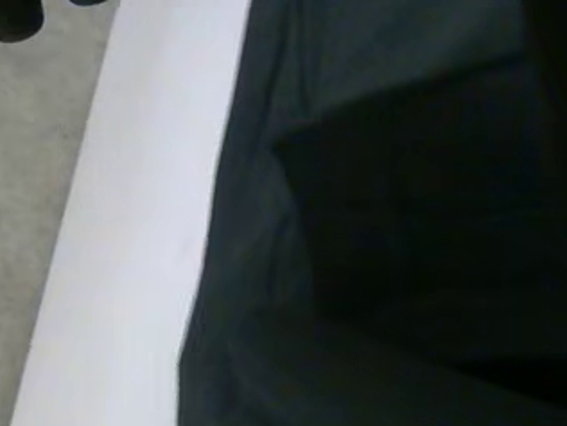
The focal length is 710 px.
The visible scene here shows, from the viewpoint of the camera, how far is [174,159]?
0.424m

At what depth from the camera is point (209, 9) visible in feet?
1.579

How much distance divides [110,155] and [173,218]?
200 millimetres

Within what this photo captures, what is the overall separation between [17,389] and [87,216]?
0.472 ft

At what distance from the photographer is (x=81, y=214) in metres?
0.565

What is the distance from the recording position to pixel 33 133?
65.3 centimetres

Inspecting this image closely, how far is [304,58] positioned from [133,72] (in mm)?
365

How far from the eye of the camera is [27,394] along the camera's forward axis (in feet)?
1.636

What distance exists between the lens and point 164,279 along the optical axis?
1.206 feet

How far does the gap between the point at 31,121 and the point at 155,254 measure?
1.102 feet

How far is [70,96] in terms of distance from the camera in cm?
70.8

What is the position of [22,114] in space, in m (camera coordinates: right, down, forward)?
(-0.252, -0.095, 0.657)

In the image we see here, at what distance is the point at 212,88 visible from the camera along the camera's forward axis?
1.364ft

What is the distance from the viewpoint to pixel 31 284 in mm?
574

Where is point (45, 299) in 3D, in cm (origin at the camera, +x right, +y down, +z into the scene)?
(-19.5, 7.1, 56.2)

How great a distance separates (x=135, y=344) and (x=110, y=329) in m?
0.047

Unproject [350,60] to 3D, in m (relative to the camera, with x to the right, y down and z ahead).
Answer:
(0.023, -0.053, 0.249)
